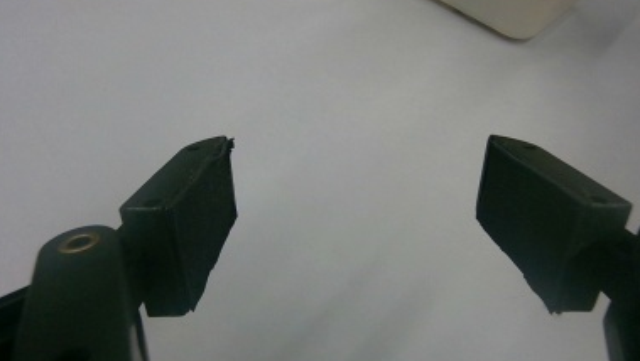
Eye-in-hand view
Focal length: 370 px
What's the depth to the surface at [292, 150], in centimeters?
24.3 centimeters

What's the depth to the surface at [509, 58], in centimeters?
31.8 centimeters

What's the depth to the surface at [152, 324], in centimeters?
17.6 centimeters

What's the depth to the surface at [117, 179], in centimeters?
22.3 centimeters

What's the depth to the surface at [195, 166], in centimeters?
9.0 centimeters

What's the depth to the surface at [448, 36], in centimeters?
33.3 centimeters

Tell me the distance from the viewpoint to the surface at [255, 174]. [centimeters]
23.0 centimeters

